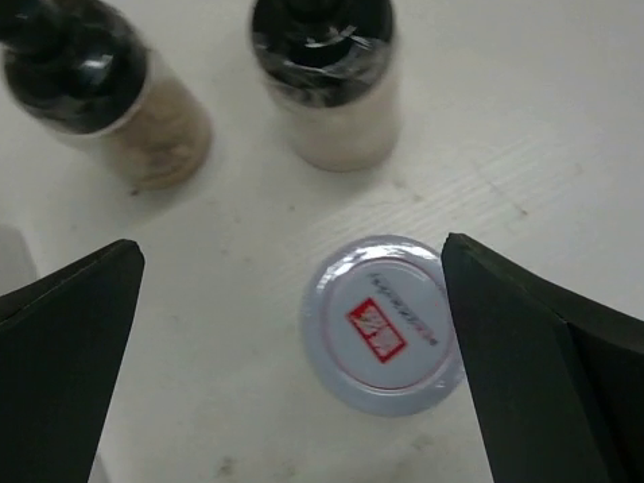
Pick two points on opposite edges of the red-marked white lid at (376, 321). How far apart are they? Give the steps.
Actual size ≈ 6.0 cm
Endpoints: (359, 240), (396, 415)
Size in the image = sqrt((396 - 359)^2 + (415 - 240)^2) = 179 px
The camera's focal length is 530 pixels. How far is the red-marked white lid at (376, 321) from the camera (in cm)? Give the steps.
Depth = focal length * actual size / size in the image = 530 * 6.0 / 179 = 17.8 cm
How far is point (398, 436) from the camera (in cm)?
25.8
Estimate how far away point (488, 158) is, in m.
0.289
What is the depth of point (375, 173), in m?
0.297
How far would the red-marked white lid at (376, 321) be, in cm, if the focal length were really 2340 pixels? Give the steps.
Depth = focal length * actual size / size in the image = 2340 * 6.0 / 179 = 78.4 cm
